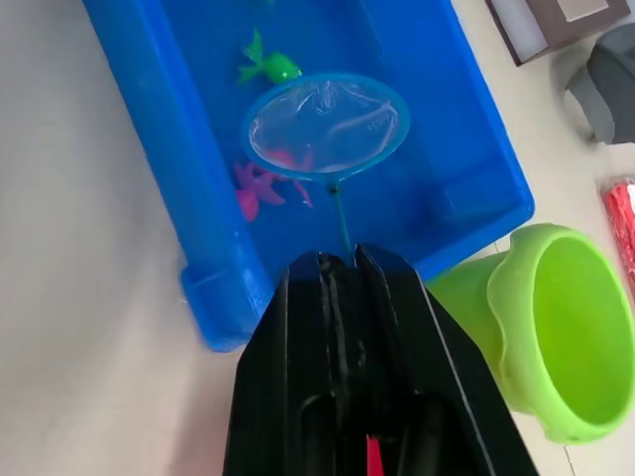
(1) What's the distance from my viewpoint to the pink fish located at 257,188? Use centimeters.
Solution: approximately 22.0cm
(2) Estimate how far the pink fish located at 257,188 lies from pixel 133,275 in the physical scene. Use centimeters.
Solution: approximately 7.4cm
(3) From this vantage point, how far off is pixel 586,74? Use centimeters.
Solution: approximately 47.0cm
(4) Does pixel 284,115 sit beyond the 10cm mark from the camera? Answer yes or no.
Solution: yes
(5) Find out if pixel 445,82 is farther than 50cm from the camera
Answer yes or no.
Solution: no
